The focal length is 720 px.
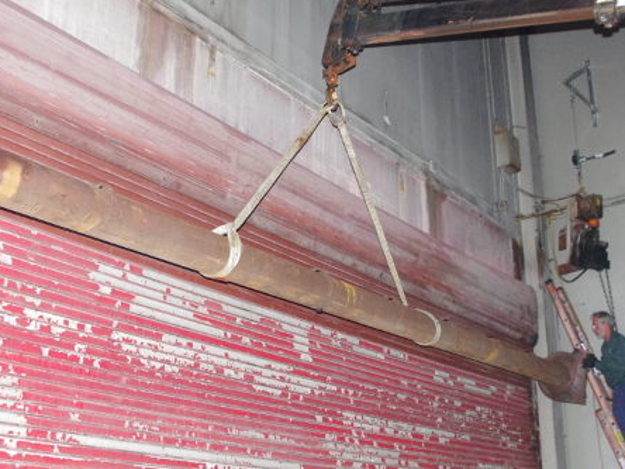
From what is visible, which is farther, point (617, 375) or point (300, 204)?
point (617, 375)

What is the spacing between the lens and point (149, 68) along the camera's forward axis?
4.87 m

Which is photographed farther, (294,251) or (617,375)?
(617,375)

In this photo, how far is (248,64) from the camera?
5.74m

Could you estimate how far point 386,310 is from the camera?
530 cm

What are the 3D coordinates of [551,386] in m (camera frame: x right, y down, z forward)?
(2.68, 1.71, 8.20)

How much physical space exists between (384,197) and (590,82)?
428 centimetres

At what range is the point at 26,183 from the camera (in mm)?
3294

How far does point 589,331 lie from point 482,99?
10.5 feet

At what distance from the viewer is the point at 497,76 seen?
32.7ft

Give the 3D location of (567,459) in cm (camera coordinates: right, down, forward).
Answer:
(296, 262, 847)

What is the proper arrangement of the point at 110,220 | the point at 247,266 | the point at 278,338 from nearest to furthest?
1. the point at 110,220
2. the point at 247,266
3. the point at 278,338

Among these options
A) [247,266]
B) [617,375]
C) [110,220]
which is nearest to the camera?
[110,220]

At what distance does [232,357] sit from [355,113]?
2.97 m

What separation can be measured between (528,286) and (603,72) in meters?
3.04

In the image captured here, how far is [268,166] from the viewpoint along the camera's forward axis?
5.55 metres

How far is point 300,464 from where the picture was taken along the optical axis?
5.17 meters

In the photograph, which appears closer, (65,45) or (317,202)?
(65,45)

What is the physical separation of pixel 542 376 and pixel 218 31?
4842mm

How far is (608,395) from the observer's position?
323 inches

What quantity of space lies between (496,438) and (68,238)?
5.25 metres

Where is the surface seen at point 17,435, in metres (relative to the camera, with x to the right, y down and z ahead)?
(-1.48, 1.01, 3.60)

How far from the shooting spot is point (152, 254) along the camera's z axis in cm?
395
